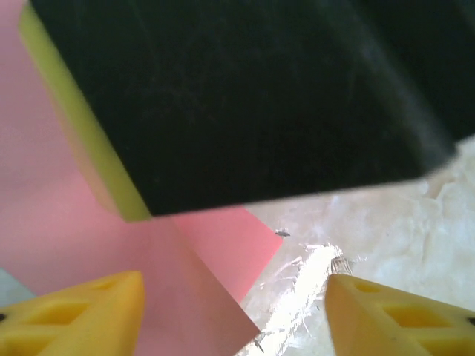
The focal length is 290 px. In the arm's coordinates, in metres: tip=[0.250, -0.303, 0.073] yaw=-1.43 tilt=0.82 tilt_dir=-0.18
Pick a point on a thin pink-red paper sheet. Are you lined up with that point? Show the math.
Thin pink-red paper sheet: pixel (60, 241)
Spot straight below the gripper: (197, 282)
Offset right in the picture ≈ -0.066 m
Offset up in the picture ≈ 0.018 m
Picture right, in the arm's axes = (cos(yaw), sin(yaw)) = (cos(-1.43), sin(-1.43)) = (0.140, -0.990)
Picture up, in the arm's axes = (-sin(yaw), cos(yaw)) = (0.990, 0.140)
Move = offset right * picture right + offset up * picture up = -0.066 * (0.140, -0.990) + 0.018 * (0.990, 0.140) = (0.009, 0.068) m
Target = tip + move = (0.250, -0.303) + (0.009, 0.068) = (0.259, -0.235) m
Distance to move = sqrt(0.009^2 + 0.068^2) = 0.069 m
Lined up (within 0.02 m)? 0.069 >= 0.02, so no
